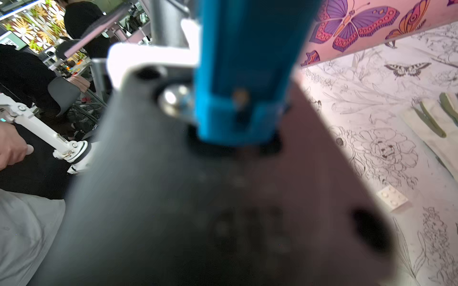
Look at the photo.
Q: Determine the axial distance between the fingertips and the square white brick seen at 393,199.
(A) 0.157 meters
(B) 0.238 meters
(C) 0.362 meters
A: (A) 0.157 meters
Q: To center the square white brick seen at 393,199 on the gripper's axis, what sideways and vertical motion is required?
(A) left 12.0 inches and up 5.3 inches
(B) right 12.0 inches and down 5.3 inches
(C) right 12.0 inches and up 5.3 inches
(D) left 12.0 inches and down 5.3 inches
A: (B) right 12.0 inches and down 5.3 inches
